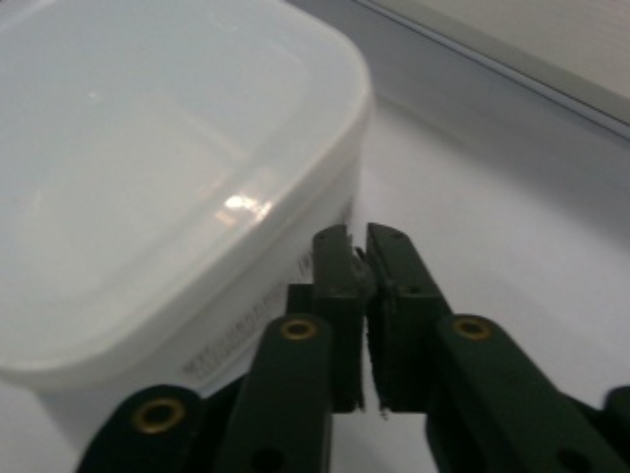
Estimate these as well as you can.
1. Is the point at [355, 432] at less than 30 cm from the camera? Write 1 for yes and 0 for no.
1
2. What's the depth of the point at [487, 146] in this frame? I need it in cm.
approximately 17.0 cm
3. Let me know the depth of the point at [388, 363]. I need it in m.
approximately 0.074 m
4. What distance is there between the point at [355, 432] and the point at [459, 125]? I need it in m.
approximately 0.126 m
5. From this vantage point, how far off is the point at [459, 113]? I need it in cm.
approximately 18.0 cm
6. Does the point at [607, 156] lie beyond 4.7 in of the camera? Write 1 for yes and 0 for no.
1
